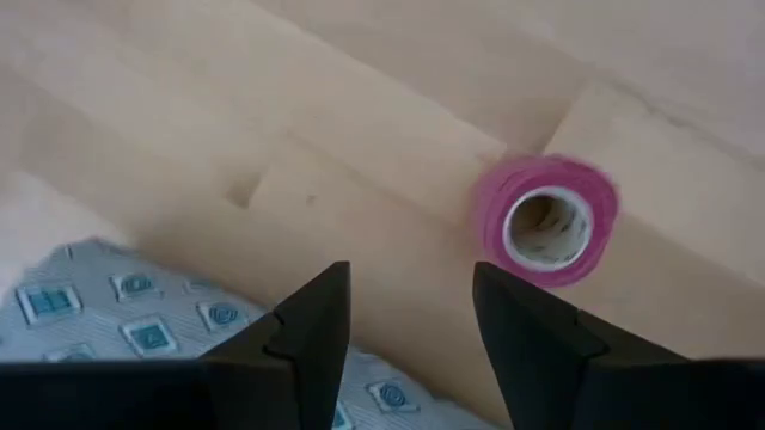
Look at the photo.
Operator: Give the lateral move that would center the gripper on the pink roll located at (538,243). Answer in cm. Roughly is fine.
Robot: right: 6 cm
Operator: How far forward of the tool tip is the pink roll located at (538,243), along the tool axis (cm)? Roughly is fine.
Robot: roughly 5 cm
